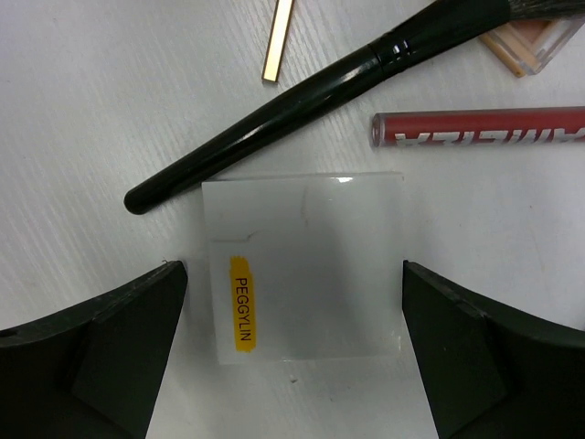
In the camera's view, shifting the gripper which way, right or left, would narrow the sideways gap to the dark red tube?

right

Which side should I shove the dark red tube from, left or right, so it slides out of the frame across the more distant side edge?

right

